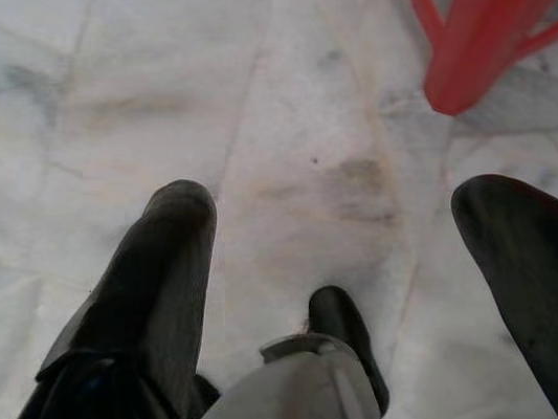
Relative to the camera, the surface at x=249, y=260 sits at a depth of 65.2 cm.
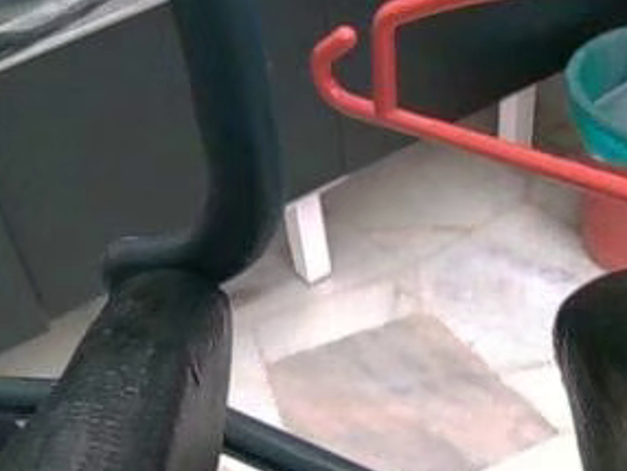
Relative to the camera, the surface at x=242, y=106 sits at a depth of 8.9 cm.
